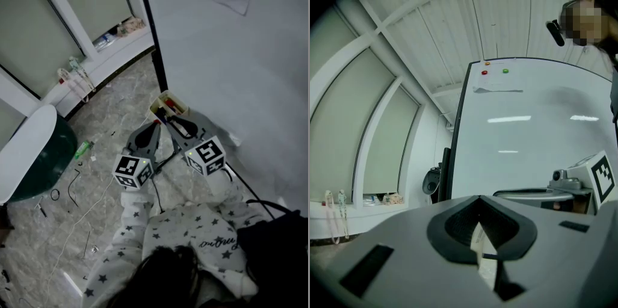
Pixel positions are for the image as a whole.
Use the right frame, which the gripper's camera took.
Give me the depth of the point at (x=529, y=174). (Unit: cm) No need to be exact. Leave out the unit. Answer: 18
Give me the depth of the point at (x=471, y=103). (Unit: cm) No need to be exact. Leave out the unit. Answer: 31
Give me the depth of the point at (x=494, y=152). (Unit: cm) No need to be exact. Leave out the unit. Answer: 24
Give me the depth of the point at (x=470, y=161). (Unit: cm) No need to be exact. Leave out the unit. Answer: 26
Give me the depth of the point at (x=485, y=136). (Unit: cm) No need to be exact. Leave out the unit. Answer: 26
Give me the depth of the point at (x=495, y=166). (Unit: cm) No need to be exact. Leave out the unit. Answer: 23
